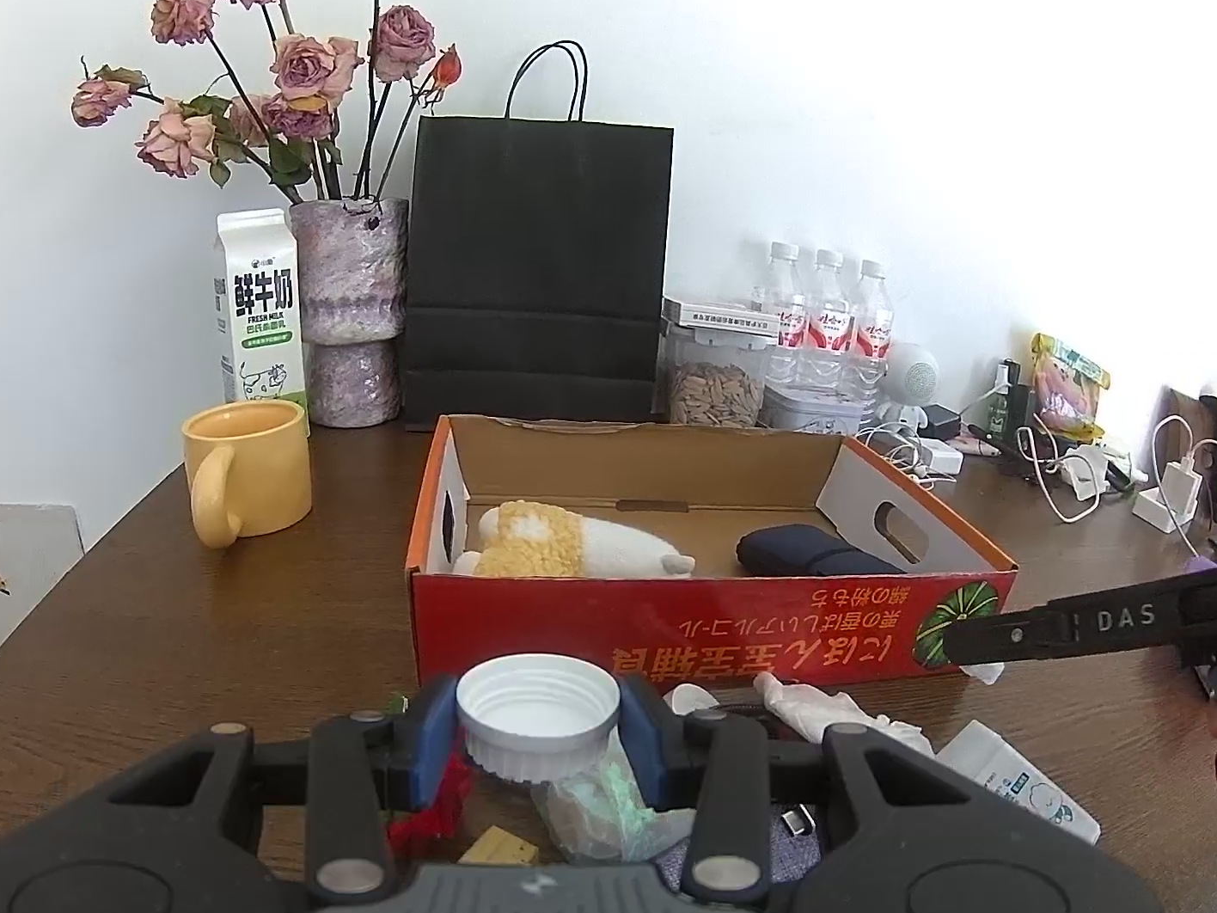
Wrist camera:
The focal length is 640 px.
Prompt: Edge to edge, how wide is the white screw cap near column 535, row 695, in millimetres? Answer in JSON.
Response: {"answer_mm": 32}

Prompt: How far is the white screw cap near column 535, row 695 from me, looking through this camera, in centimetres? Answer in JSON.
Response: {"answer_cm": 13.2}

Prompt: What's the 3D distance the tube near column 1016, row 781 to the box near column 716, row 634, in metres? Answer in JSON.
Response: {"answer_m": 0.153}

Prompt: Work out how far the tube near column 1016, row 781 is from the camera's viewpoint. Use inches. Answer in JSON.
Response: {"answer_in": 7.4}

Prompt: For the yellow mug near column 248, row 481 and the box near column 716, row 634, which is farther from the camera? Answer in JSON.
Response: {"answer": "yellow mug"}

